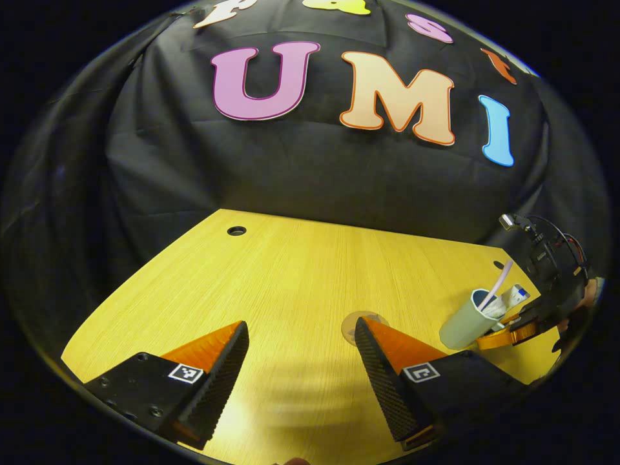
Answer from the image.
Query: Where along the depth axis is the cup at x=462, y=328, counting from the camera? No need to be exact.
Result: 22 centimeters
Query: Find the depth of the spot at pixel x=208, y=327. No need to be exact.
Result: 27 centimeters
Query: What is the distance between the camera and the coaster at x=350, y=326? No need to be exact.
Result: 30 centimeters
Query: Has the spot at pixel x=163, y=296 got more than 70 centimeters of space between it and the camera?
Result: no
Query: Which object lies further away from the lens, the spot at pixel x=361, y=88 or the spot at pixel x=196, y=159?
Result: the spot at pixel x=196, y=159
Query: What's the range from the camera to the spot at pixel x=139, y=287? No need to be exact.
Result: 30 centimeters
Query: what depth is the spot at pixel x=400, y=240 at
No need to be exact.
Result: 59 centimeters
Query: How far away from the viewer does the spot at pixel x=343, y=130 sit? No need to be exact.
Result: 48 centimeters
